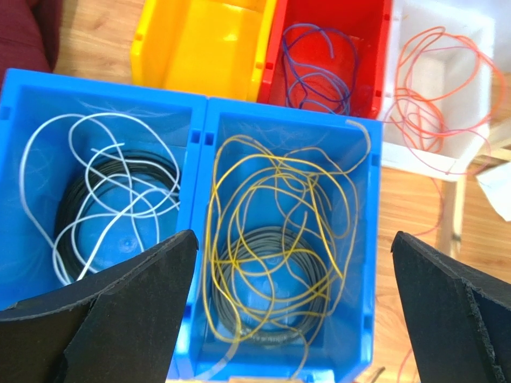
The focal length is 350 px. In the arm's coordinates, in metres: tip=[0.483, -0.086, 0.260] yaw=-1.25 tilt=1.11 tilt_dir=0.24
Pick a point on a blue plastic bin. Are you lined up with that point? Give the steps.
Blue plastic bin: at (7, 275)
Spot straight below the gripper: (260, 263)
Offset right in the image ≈ -0.199 m
Offset up in the image ≈ -0.016 m
Image right, in the arm's axes = (cos(yaw), sin(yaw)) = (cos(-1.25), sin(-1.25)) = (0.315, -0.949)
Image up, in the arm's axes = (-sin(yaw), cos(yaw)) = (0.949, 0.315)
Move = offset right × image right + offset up × image up = -0.199 × (0.315, -0.949) + (-0.016) × (0.949, 0.315) = (-0.078, 0.184) m
Goal = tip + move = (0.483, -0.086) + (-0.078, 0.184) = (0.405, 0.098) m
Length of the move = √((-0.078)² + 0.184²) = 0.200 m
Lined up (within 0.02 m)? 0.200 ≥ 0.02, so no
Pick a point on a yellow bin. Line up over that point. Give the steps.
Yellow bin: at (198, 49)
Spot straight below the gripper: (260, 263)
Offset right in the image ≈ -0.080 m
Offset up in the image ≈ 0.245 m
Image right, in the arm's axes = (cos(yaw), sin(yaw)) = (cos(-1.25), sin(-1.25)) = (0.315, -0.949)
Image up, in the arm's axes = (-sin(yaw), cos(yaw)) = (0.949, 0.315)
Move = offset right × image right + offset up × image up = -0.080 × (0.315, -0.949) + 0.245 × (0.949, 0.315) = (0.207, 0.153) m
Goal = tip + move = (0.483, -0.086) + (0.207, 0.153) = (0.690, 0.067) m
Length of the move = √(0.207² + 0.153²) = 0.257 m
Lined up before moving (within 0.02 m)? 0.257 ≥ 0.02, so no
